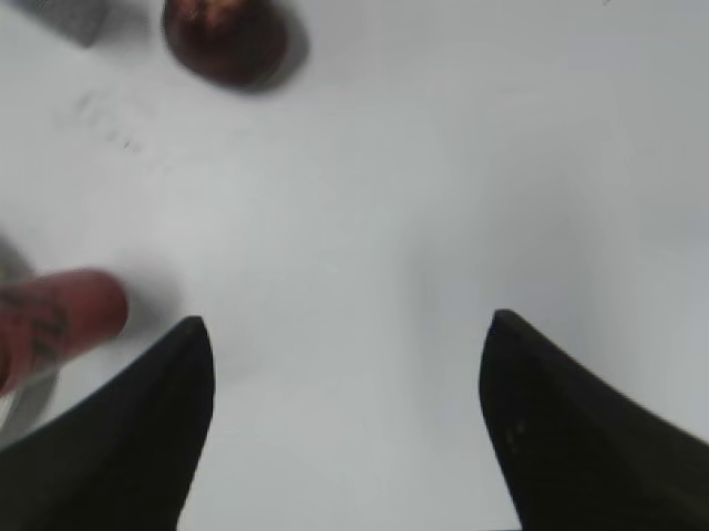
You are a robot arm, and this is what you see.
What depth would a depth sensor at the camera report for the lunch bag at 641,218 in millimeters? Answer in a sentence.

I can't spot any lunch bag.

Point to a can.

53,321

